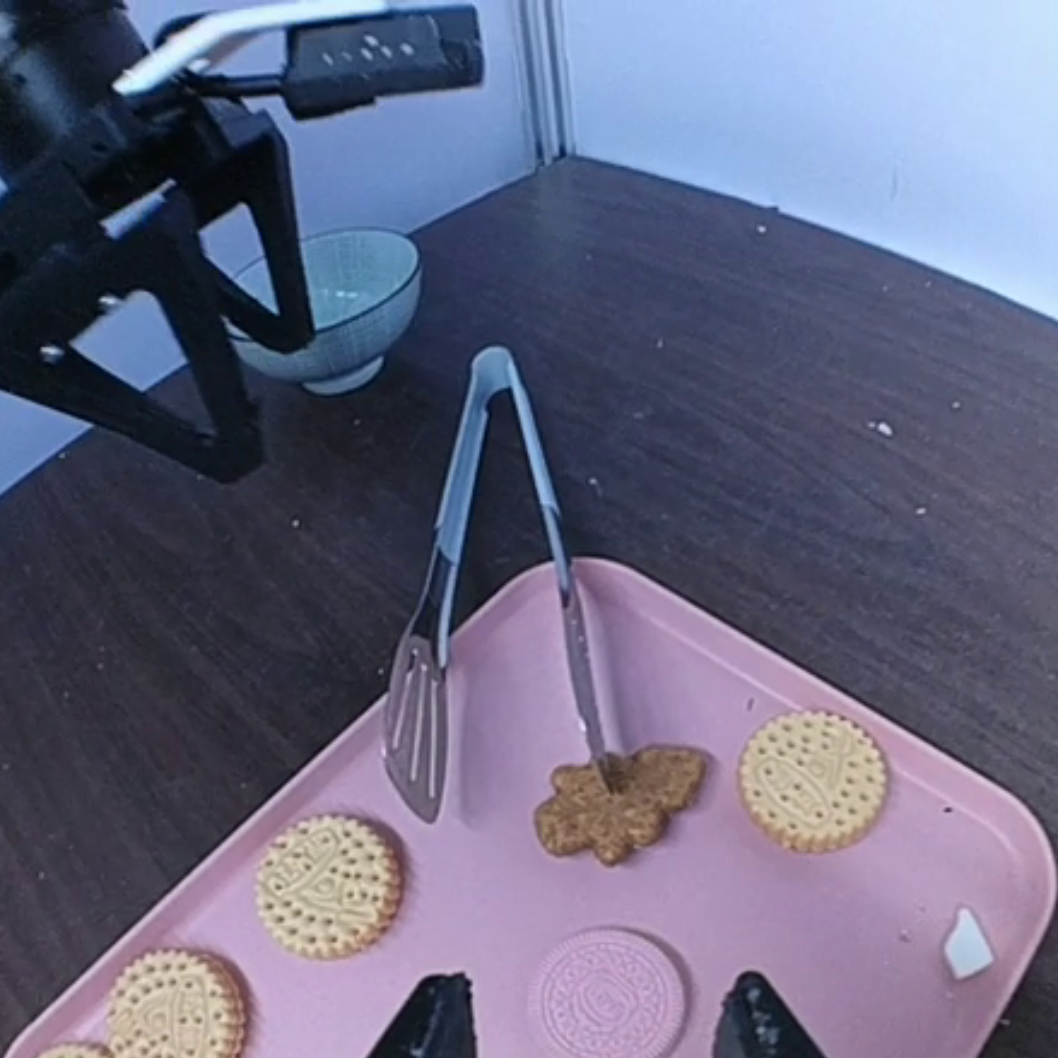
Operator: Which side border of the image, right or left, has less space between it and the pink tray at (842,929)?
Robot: right
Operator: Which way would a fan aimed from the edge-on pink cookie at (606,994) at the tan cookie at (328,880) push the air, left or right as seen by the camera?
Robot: left
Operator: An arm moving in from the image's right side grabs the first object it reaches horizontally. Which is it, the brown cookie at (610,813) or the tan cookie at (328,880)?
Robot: the brown cookie
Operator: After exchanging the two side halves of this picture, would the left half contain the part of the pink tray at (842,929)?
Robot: yes
